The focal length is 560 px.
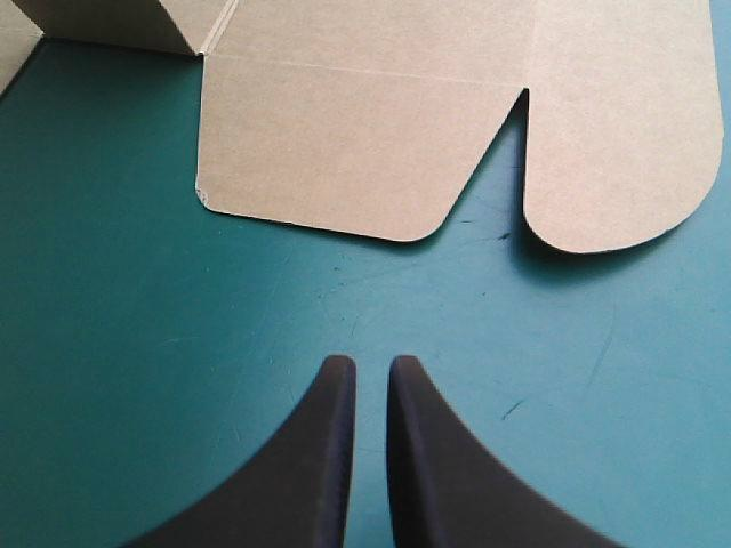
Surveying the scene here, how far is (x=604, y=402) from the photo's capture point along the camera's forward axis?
0.213 meters

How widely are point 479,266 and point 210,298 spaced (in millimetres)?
119

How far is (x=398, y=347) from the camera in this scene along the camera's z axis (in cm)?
23.0

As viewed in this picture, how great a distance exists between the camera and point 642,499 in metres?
0.197

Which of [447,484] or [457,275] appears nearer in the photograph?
[447,484]

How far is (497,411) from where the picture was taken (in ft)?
0.705

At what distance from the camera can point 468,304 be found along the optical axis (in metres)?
0.236

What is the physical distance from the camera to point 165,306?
0.248 m

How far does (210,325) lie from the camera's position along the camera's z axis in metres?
0.243

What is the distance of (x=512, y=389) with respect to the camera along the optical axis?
8.66 inches

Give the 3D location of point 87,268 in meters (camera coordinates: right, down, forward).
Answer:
(-0.126, 0.010, 0.258)

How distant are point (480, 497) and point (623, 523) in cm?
15.5

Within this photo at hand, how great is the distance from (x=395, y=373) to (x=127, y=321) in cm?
17.5

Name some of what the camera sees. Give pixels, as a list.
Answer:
- lid (457,103)

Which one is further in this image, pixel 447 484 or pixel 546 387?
pixel 546 387

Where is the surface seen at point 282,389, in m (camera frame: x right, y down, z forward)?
(-0.033, 0.057, 0.227)

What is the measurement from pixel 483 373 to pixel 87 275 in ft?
0.587
